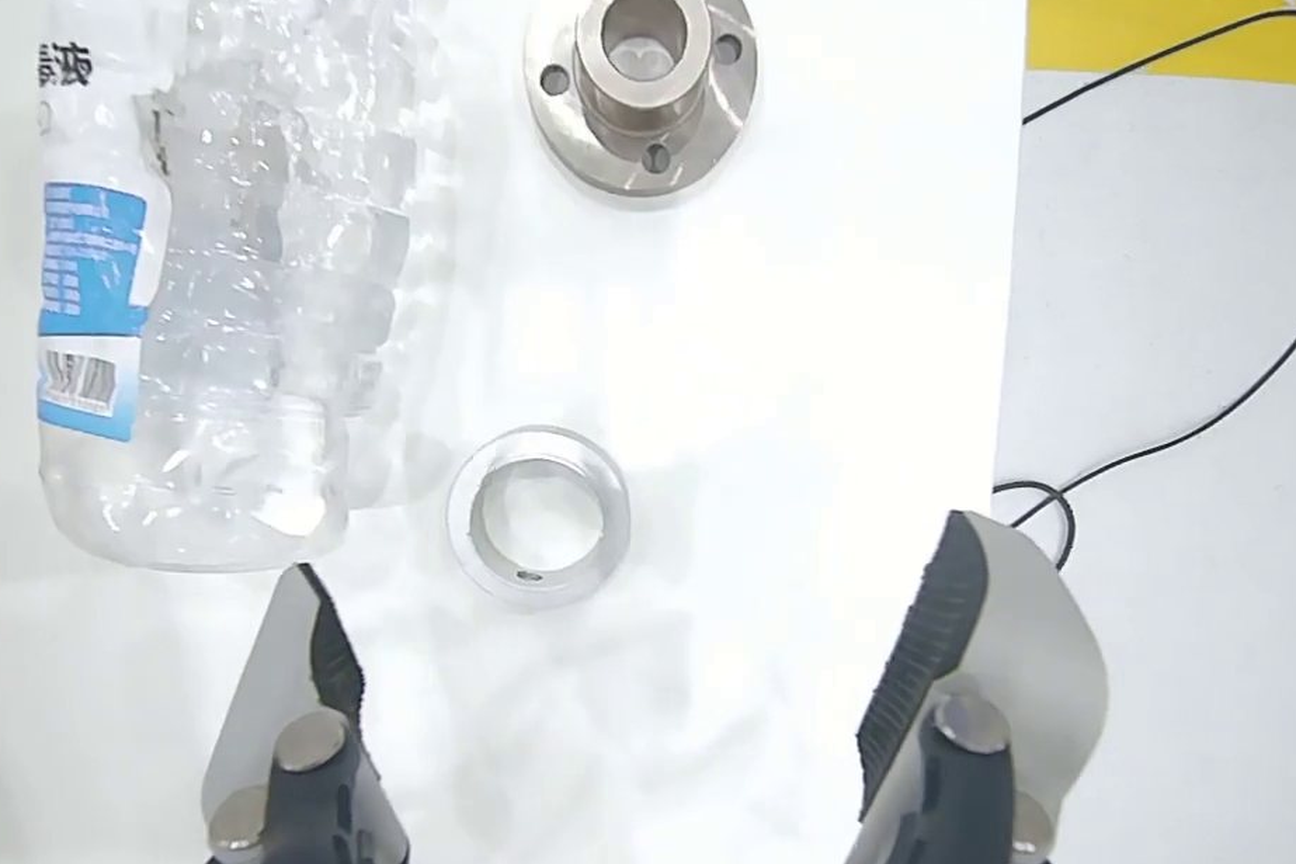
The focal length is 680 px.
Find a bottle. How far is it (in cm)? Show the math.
Pixel: (229, 51)
Edges: (42, 167), (417, 167)
Apparent size = 417 - 42 = 375 px
Physical size ≈ 7.0 cm
Distance = focal length * physical size / apparent size = 680 * 7.0 / 375 = 12.7 cm
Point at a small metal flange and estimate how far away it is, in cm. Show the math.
Pixel: (640, 41)
Edges: (524, 65), (756, 65)
Apparent size = 756 - 524 = 232 px
Physical size ≈ 5.8 cm
Distance = focal length * physical size / apparent size = 680 * 5.8 / 232 = 17.0 cm
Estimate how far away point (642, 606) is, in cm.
20.5
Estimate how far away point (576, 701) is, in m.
0.21
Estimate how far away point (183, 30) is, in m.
0.12
